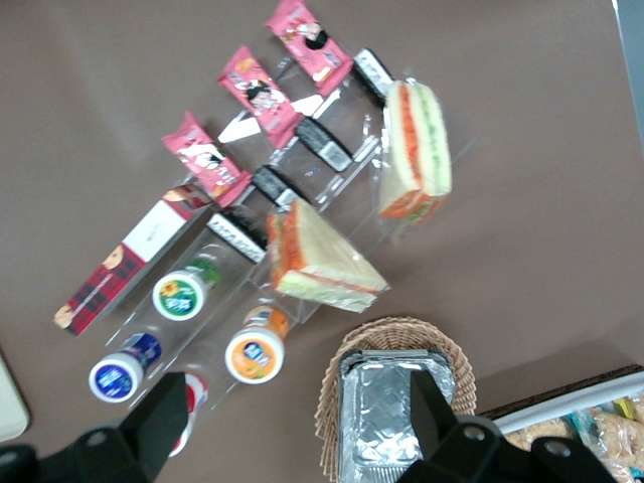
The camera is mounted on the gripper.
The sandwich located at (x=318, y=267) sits 18.5 centimetres from the gripper's fingertips.
